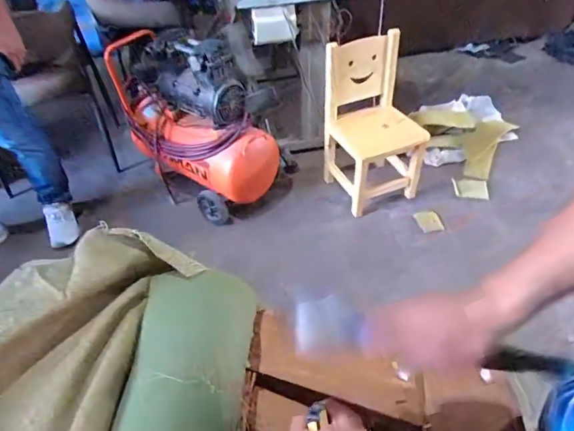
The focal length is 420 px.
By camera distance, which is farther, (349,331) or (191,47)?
(191,47)

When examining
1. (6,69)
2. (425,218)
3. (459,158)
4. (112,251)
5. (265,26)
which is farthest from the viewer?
(459,158)

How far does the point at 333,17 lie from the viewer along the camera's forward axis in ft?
5.451

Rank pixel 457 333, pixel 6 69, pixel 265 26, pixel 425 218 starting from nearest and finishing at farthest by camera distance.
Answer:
pixel 457 333, pixel 6 69, pixel 265 26, pixel 425 218

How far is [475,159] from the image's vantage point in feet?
6.580

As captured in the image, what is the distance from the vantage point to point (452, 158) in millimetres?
1982

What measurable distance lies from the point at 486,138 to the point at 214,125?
1.376 meters

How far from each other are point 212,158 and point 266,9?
58.5 cm

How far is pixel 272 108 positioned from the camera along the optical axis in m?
1.904

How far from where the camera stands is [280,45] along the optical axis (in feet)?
5.458

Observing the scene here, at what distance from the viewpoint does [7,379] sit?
0.421 metres

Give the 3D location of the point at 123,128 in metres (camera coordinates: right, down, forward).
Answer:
(-0.692, -0.369, 1.780)

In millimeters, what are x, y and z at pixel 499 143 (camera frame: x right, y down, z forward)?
(1056, -356, 2084)

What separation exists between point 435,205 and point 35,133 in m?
1.602

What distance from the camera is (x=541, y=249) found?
1.124 ft

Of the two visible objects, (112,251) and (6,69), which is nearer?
(112,251)

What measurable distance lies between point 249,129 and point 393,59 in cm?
63.2

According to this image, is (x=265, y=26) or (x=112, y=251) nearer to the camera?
(x=112, y=251)

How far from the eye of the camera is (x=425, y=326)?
1.097ft

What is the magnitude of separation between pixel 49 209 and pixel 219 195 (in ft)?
2.242

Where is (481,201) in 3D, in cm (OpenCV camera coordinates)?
(83.0, -5.9, 179.7)

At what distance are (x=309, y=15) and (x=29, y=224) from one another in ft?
4.802

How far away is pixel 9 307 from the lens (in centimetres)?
44.9
